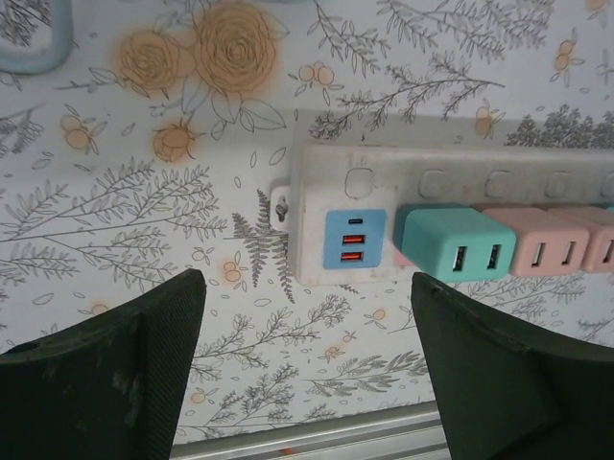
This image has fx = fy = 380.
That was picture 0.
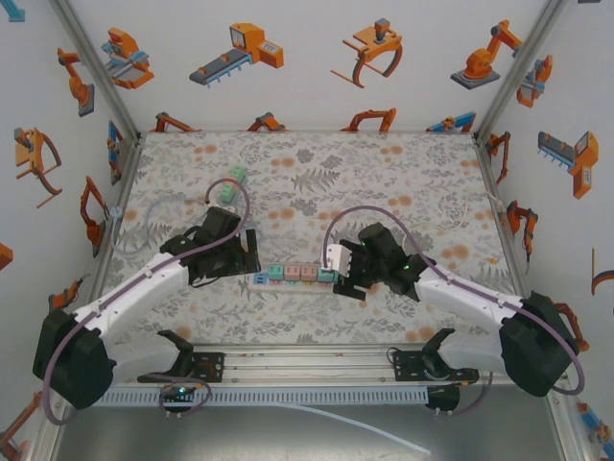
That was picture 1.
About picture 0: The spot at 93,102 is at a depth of 7.2in.
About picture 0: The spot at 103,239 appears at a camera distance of 8.1in.
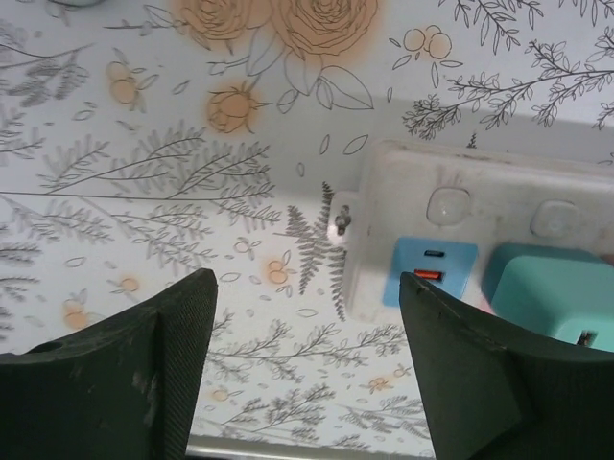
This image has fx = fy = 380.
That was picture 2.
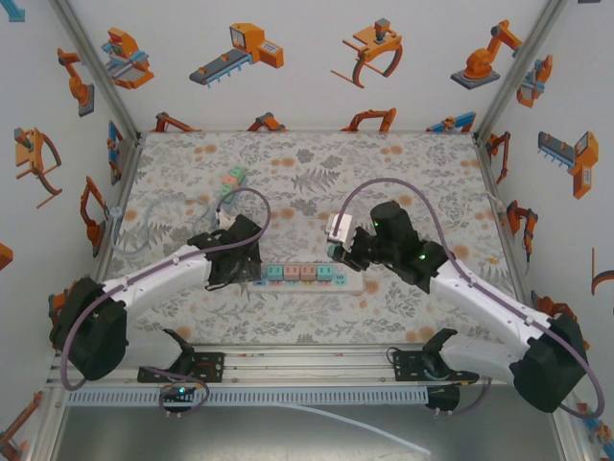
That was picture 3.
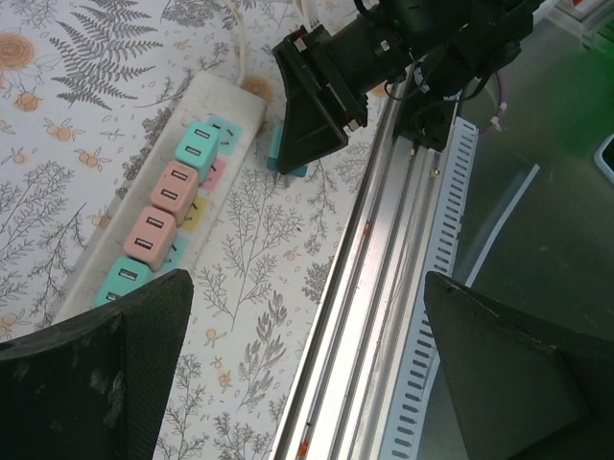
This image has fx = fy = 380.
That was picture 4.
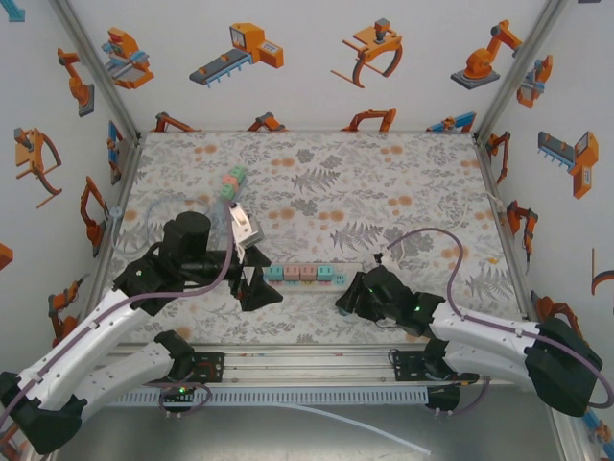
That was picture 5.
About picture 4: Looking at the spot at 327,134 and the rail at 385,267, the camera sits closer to the spot at 327,134.
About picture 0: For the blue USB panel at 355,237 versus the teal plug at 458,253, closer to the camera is the teal plug.
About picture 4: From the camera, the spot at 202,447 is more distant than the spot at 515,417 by 9.3in.
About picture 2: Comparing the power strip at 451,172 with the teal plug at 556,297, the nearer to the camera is the teal plug.
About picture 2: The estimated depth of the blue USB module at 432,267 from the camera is 6.1in.
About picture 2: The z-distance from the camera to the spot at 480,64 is 5.9in.
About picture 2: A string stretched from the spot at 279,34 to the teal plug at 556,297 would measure 5.4in.
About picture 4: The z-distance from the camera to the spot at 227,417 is 13.0in.
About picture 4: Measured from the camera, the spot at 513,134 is 20.7in away.
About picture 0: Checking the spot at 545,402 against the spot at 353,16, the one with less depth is the spot at 545,402.
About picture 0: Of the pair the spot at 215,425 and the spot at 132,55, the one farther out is the spot at 215,425.
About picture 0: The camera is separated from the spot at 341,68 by 7.9in.
